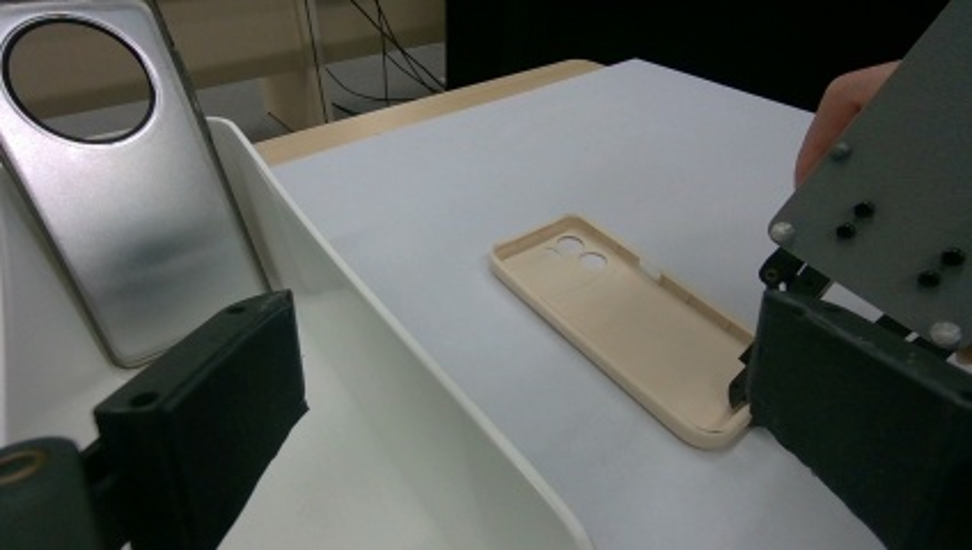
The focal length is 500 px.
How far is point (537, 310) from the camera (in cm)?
29.1
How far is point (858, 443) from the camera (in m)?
0.073
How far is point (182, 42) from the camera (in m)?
1.359
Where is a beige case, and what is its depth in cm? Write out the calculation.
Location: (652, 335)
Endpoints: (534, 229), (749, 416)
Apparent size = sqrt((749 - 534)^2 + (416 - 229)^2) = 285 px
Physical size ≈ 17.4 cm
Distance from the camera = focal length * physical size / apparent size = 500 * 17.4 / 285 = 30.5 cm
